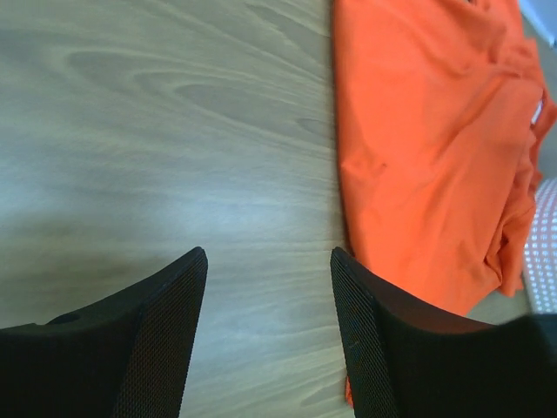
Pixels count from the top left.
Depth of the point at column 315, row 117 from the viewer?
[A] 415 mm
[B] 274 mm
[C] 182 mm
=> B
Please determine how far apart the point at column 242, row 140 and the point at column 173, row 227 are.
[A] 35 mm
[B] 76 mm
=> B
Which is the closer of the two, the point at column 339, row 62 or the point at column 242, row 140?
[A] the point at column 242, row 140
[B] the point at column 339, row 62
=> A
